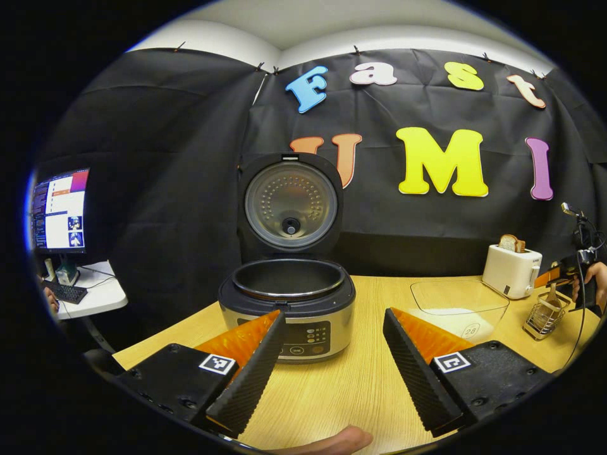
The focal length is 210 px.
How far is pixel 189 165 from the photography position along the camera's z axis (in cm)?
74.4

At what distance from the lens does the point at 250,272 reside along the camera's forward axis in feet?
1.18

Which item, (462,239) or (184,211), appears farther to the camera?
(184,211)

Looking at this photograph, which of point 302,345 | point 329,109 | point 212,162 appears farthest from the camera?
point 212,162

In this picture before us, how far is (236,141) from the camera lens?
2.824 ft

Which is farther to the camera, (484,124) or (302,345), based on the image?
(484,124)

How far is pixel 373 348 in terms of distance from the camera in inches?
11.00

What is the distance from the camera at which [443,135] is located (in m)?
0.50

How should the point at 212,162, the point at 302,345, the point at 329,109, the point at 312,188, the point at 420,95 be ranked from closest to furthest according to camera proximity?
the point at 302,345 < the point at 312,188 < the point at 420,95 < the point at 329,109 < the point at 212,162

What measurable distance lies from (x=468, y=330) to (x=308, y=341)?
28.0cm

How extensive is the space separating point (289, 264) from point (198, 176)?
66.6 centimetres

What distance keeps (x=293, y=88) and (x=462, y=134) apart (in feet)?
2.73

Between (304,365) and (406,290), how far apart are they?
42.5 cm

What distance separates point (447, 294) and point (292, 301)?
0.49 m

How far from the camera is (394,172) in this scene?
2.020ft

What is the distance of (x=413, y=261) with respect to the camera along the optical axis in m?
0.62

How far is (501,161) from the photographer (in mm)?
391

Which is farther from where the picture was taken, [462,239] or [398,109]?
[398,109]

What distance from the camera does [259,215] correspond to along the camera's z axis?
41.9 centimetres

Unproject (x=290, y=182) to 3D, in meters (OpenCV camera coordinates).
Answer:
(-0.028, -0.102, 0.393)

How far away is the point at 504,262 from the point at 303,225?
23.08 inches

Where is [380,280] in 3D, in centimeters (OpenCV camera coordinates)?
(26.0, 21.0, 62.7)

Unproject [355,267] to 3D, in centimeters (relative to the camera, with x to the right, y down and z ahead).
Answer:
(19.2, 17.2, 71.9)
